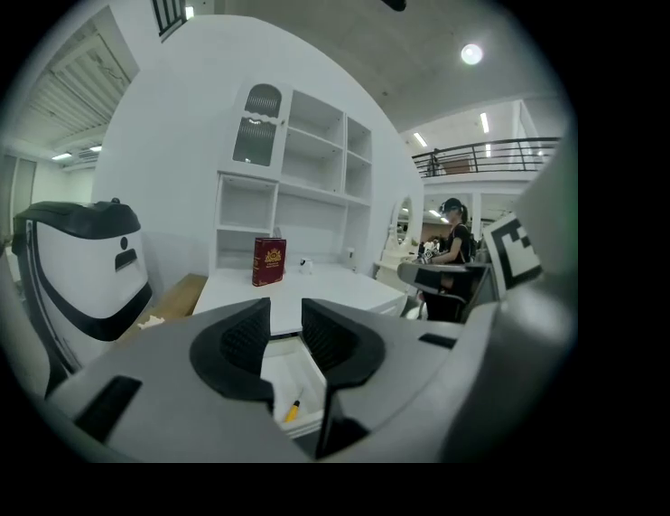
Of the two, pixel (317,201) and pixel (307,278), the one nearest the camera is pixel (307,278).
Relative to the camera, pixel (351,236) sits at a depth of 1.073 m.
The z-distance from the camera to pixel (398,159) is 1.407 m.
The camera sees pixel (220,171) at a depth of 0.562 m.
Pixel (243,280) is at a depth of 0.636 m.
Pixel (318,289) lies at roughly 0.646 m from the camera.
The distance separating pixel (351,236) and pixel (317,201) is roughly 0.412 m.
